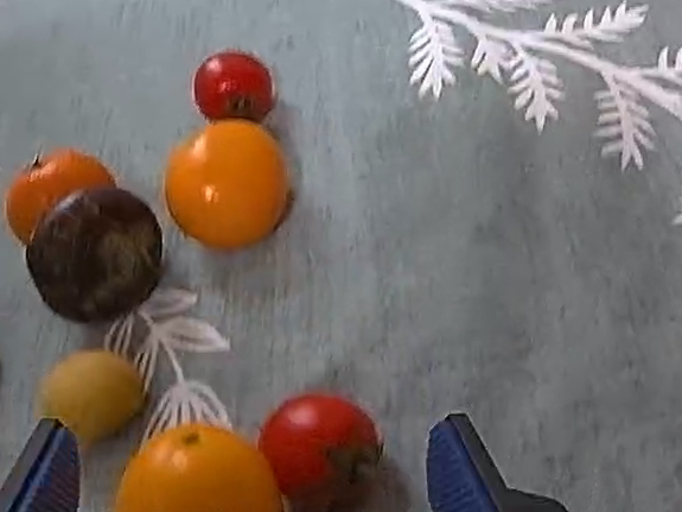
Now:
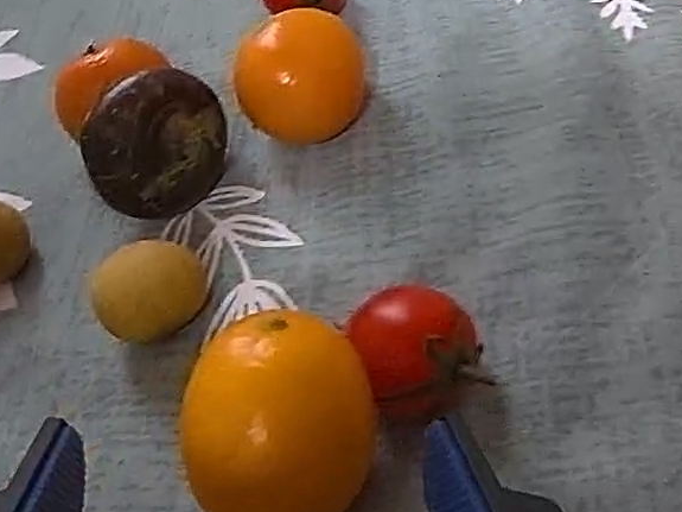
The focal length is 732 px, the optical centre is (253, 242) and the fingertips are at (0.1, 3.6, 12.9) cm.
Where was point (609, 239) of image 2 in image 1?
[508, 335]
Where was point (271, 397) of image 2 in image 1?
[186, 503]
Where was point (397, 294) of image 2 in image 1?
[305, 400]
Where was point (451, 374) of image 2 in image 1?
[349, 476]
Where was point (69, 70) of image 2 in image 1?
[18, 184]
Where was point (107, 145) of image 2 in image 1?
[49, 264]
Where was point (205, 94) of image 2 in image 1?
[139, 208]
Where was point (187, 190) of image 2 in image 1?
[126, 299]
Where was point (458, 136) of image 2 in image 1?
[374, 237]
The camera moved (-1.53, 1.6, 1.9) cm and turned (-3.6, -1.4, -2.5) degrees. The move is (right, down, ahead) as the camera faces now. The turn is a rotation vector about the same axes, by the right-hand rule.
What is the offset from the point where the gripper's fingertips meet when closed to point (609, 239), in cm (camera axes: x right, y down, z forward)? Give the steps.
Match in image 1: (508, 335)
Lens distortion: too large to triangulate
Depth by eye ≈ 15.9 cm
Right of the camera ≈ 8.4 cm
Down from the camera ≈ -0.1 cm
Offset = (right, down, depth) - fingertips = (8.4, -0.1, 15.9) - (0.1, 3.6, 12.9) = (8.3, -3.7, 3.0) cm
Would the fingertips close on that exact spot? no
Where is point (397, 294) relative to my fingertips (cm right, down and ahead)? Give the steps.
Match in image 1: (305, 400)
Lens distortion: small
Without the rotation = (305, 400) rotated by (3.6, 1.4, 2.5) degrees = (316, 355)
Shift in x = 316 - 397 = -81 px
Pixels from centre = 316 - 253 = 63 px
Depth = (focal length × move right - pixels from centre × move ahead) / shift = (732 × (-1.53) - 63 × 1.9) / (-81) = (-1119.96 - 119.7) / (-81) = -1239.66 / (-81) = 15.3 cm
Right of the camera = (x - centre x) × depth / focal length = (397 - 253) × 15.3 / 732 = 3.0 cm
Down from the camera = (y - centre y) × depth / focal length = (294 - 242) × 15.3 / 732 = 1.1 cm
Offset = (right, down, depth) - fingertips = (3.0, 1.1, 15.3) - (0.1, 3.6, 12.9) = (2.9, -2.5, 2.4) cm
Would the fingertips close on that exact spot? no
